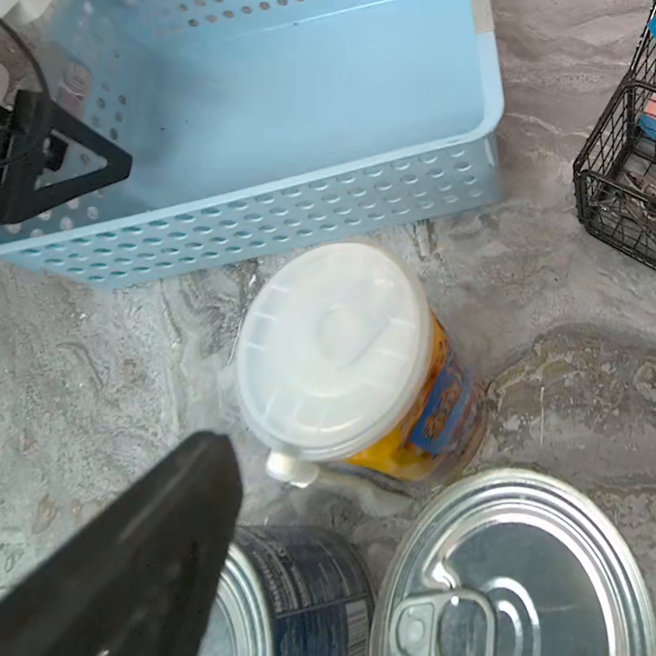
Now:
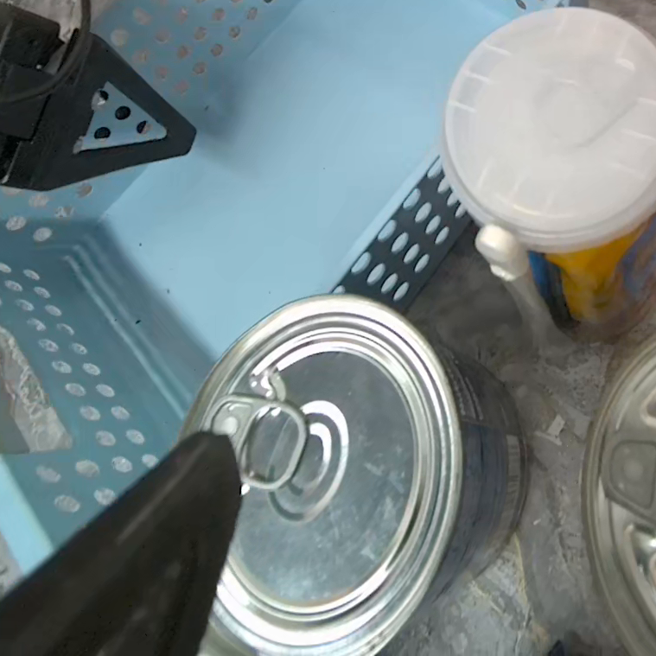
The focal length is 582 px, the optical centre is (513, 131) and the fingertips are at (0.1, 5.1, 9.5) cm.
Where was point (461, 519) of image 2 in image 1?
out of view
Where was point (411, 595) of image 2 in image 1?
out of view
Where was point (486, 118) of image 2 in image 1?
[273, 353]
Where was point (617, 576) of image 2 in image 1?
out of view
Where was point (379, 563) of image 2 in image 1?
out of view
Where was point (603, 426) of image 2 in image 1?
[395, 596]
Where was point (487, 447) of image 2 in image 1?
[314, 630]
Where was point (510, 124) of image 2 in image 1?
[292, 354]
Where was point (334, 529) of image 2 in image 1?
out of view
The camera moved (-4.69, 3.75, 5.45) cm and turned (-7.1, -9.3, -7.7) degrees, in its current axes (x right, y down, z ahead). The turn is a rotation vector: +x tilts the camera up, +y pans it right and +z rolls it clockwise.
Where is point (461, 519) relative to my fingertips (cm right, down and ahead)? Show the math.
Match in image 1: out of view, so can't triangulate
Estimated depth: about 14.5 cm
Right of the camera: about -1.3 cm
Down from the camera: about 9.0 cm
Offset = (right, down, depth) - fingertips = (-1.3, 9.0, 14.5) - (0.1, 5.1, 9.5) = (-1.4, 3.9, 5.0) cm
Would closing now pinch that exact spot? no
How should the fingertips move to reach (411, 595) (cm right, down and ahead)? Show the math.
Match in image 1: out of view, so can't triangulate
Estimated depth: about 13.2 cm
Right of the camera: about -2.3 cm
Down from the camera: about 9.8 cm
Offset = (right, down, depth) - fingertips = (-2.3, 9.8, 13.2) - (0.1, 5.1, 9.5) = (-2.4, 4.7, 3.7) cm
Would closing now pinch that exact spot? no
